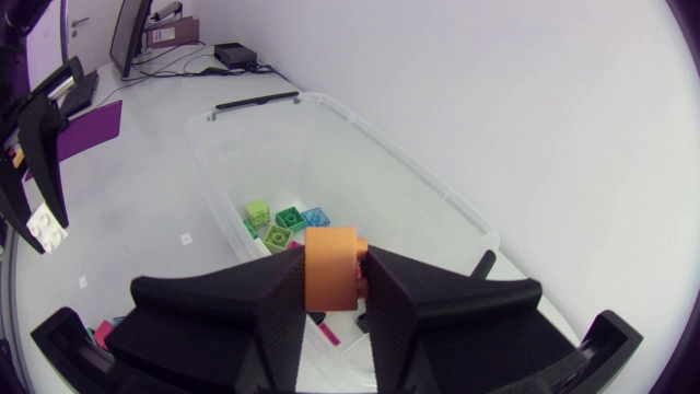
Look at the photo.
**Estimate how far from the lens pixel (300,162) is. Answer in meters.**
0.359 meters

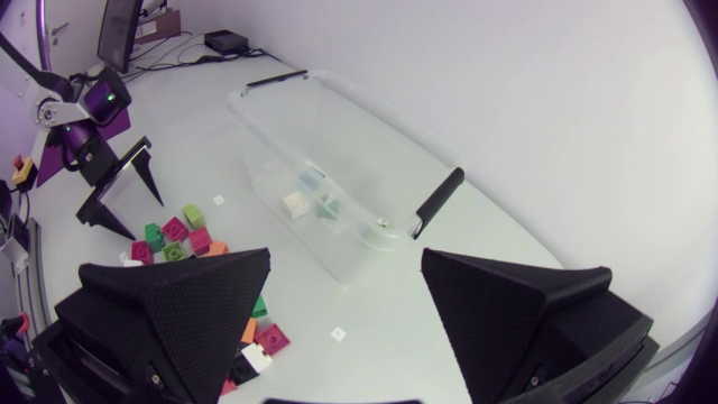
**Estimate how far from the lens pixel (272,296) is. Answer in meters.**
0.308 meters

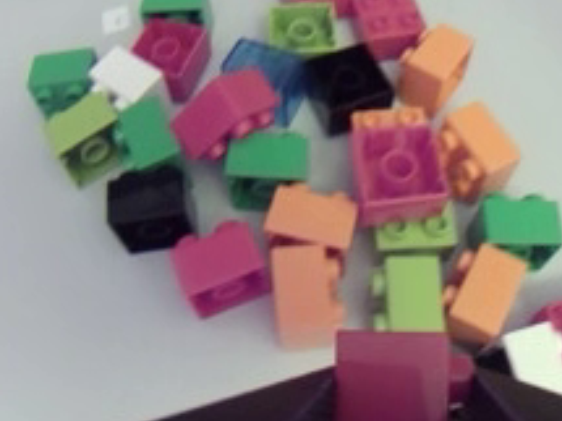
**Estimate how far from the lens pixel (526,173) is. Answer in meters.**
0.257 meters

